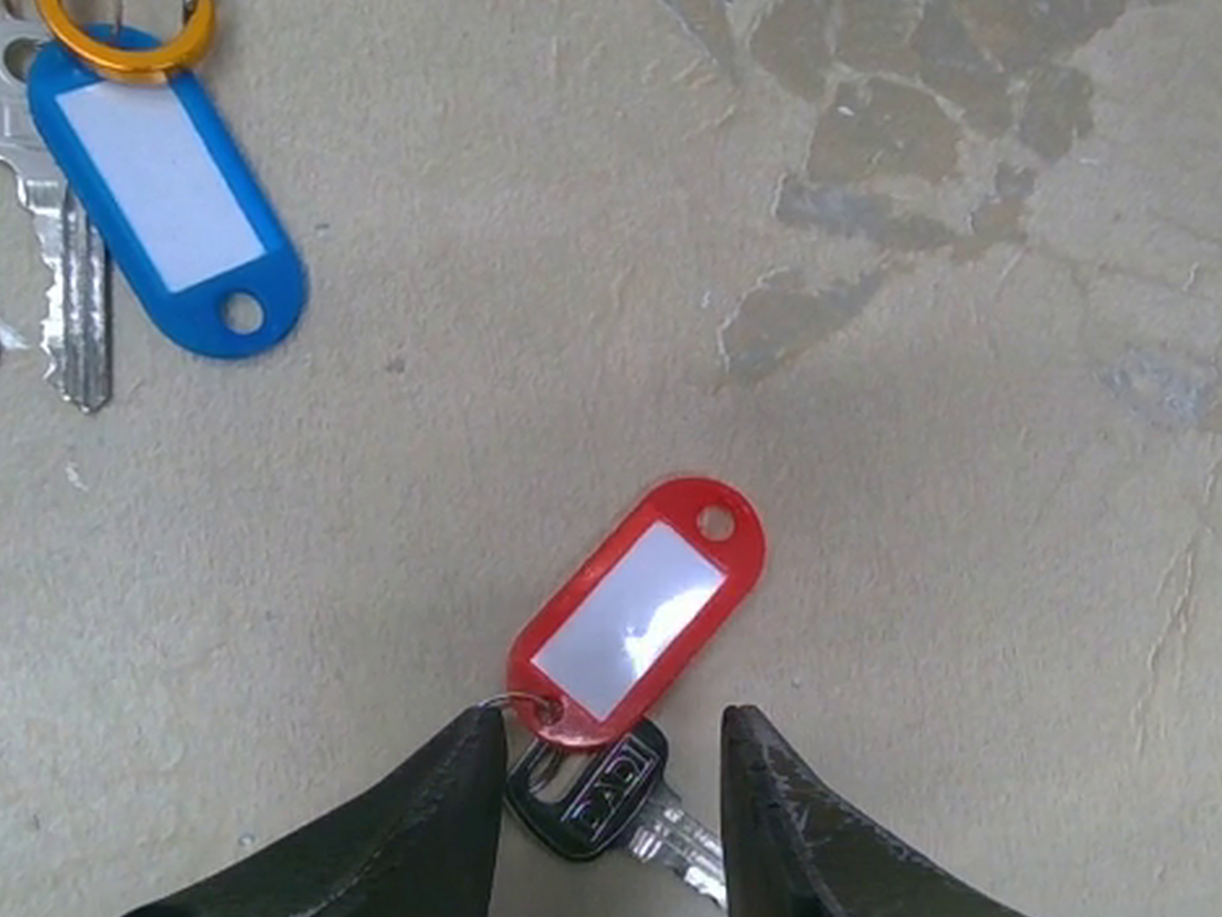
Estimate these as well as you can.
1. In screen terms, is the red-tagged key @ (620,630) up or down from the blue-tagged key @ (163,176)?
down
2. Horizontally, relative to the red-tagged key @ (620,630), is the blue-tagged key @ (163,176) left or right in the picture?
left
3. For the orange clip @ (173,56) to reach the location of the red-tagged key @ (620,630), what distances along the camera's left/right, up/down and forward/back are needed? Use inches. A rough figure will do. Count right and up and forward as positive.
[+2, -3, +1]
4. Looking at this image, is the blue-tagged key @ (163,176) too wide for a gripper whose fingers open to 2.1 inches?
no
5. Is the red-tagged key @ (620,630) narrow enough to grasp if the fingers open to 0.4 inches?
no
